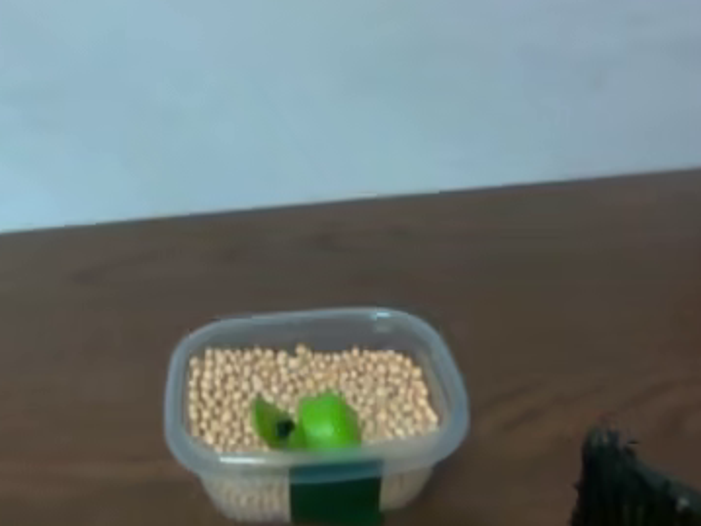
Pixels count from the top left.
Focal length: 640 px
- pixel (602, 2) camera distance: 63 cm
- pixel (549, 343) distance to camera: 48 cm
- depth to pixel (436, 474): 38 cm
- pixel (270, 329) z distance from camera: 39 cm
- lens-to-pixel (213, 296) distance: 53 cm
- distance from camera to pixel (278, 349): 39 cm
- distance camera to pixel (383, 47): 61 cm
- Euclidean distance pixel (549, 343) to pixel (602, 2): 34 cm
